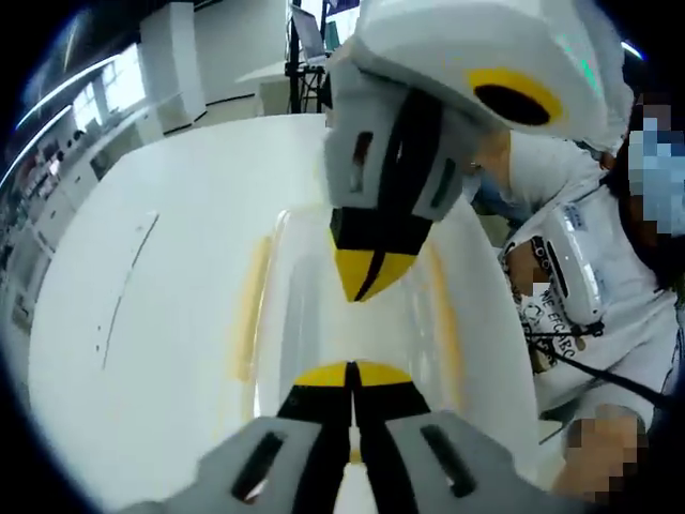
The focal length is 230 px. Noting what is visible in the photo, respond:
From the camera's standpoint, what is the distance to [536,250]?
0.808ft

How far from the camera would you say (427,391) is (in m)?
0.179

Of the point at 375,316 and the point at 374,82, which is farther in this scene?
the point at 375,316

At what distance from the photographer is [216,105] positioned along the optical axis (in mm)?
3152

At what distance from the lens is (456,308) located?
233 millimetres

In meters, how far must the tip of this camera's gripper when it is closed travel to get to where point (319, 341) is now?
0.094

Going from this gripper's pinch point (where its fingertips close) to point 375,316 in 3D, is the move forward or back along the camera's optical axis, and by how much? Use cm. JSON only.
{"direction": "forward", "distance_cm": 10.2}

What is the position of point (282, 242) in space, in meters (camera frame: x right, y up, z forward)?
(-0.083, 0.017, 0.279)

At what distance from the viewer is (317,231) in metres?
0.292

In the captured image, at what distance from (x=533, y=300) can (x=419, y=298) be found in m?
0.190

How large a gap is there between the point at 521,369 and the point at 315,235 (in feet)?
1.036

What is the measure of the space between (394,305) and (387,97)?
202mm

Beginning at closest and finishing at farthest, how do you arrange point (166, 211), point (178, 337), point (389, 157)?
point (389, 157), point (178, 337), point (166, 211)

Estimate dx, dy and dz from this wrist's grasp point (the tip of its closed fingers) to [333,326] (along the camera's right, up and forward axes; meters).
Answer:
(-0.012, -0.020, 0.095)

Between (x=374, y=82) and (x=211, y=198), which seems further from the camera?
(x=211, y=198)

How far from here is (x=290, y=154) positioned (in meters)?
0.416

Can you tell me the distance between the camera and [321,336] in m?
0.212

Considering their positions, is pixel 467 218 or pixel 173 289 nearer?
pixel 173 289

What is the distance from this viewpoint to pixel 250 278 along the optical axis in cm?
23.0

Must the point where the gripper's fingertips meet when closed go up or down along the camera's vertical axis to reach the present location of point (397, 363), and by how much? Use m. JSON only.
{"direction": "down", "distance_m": 0.053}

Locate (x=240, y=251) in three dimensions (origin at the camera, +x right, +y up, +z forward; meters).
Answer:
(-0.138, 0.007, 0.269)

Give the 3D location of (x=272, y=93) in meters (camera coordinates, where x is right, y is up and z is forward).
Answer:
(-0.660, 1.429, 1.530)

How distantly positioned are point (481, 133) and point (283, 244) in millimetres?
247

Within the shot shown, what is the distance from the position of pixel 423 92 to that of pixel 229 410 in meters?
0.274

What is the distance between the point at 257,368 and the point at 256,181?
0.996 feet

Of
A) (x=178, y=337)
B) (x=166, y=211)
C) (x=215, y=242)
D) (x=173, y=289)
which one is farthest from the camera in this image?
(x=166, y=211)

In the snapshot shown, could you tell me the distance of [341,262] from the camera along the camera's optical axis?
4.73 inches
